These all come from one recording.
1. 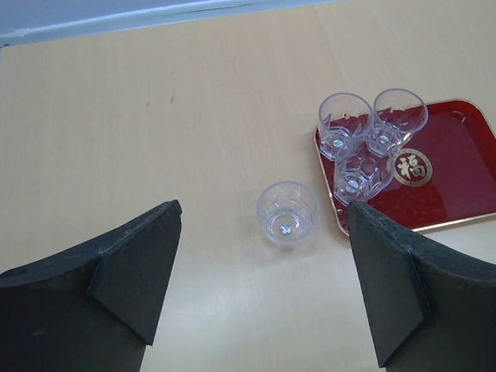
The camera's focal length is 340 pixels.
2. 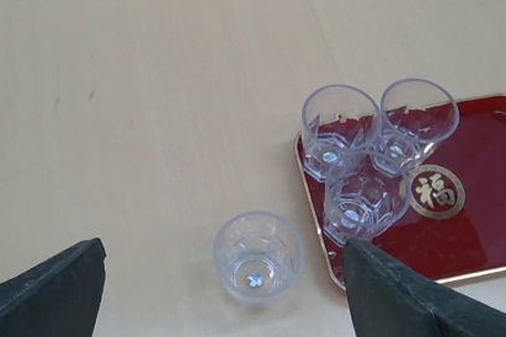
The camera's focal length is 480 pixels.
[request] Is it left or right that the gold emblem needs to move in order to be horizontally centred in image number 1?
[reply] left
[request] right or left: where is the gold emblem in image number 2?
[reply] right
